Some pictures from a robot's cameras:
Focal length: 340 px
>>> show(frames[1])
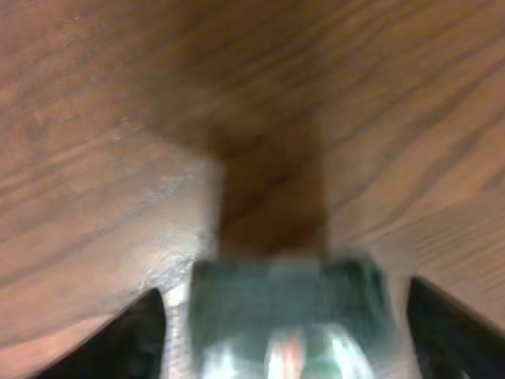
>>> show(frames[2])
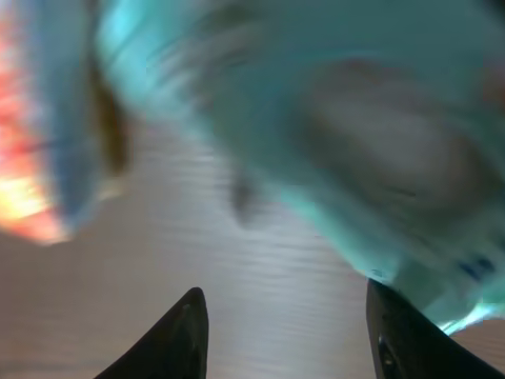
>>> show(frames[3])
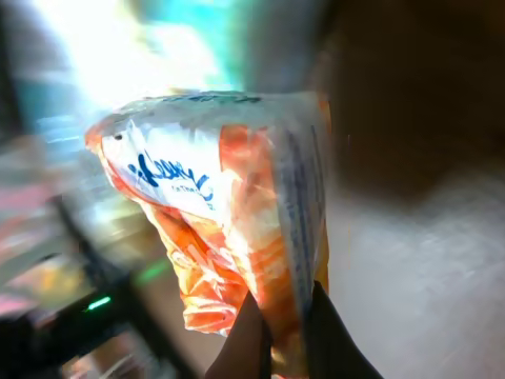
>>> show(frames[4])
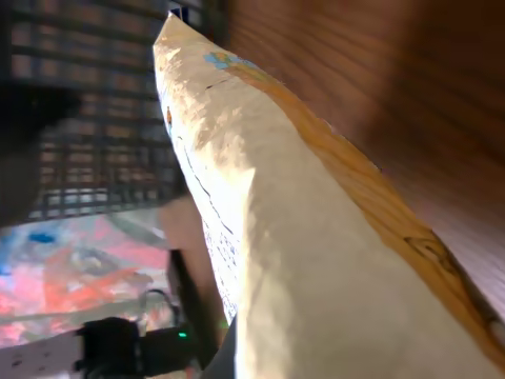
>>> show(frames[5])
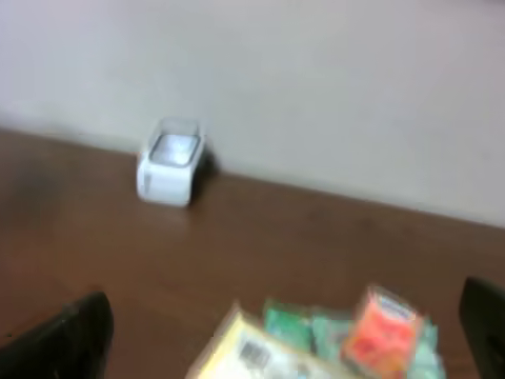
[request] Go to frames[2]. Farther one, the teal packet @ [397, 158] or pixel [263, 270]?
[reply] pixel [263, 270]
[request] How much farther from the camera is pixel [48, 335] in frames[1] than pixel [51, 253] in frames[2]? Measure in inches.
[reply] 1.1 inches
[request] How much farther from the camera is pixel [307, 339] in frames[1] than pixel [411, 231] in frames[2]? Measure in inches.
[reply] 1.7 inches
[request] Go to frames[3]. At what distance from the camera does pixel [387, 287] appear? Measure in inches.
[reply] about 5.0 inches
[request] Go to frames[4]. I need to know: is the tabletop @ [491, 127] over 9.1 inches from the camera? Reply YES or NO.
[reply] NO
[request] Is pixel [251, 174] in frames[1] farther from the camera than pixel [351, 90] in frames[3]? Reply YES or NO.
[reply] YES
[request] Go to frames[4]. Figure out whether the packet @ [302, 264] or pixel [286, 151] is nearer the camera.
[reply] the packet @ [302, 264]
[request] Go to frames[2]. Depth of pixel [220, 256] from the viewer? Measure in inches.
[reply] about 4.9 inches
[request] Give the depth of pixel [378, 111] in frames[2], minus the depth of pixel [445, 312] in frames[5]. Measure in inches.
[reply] -12.9 inches
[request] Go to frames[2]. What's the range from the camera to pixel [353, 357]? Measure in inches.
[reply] about 5.7 inches
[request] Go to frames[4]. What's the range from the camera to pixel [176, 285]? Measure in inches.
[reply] about 24.2 inches
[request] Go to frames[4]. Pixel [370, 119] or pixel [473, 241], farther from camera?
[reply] pixel [370, 119]
